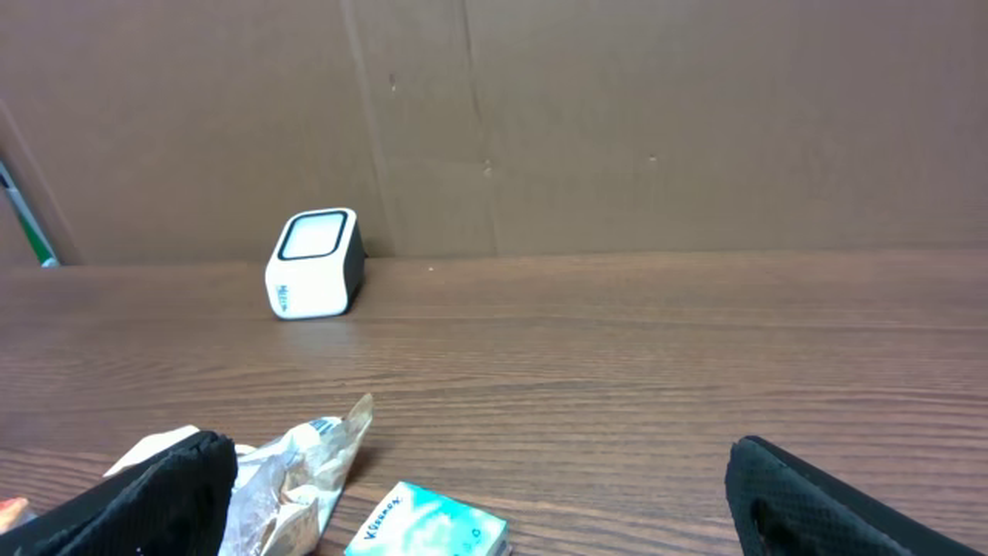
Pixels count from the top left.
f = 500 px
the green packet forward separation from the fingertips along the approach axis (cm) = 11
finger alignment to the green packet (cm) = left by 4, down by 16
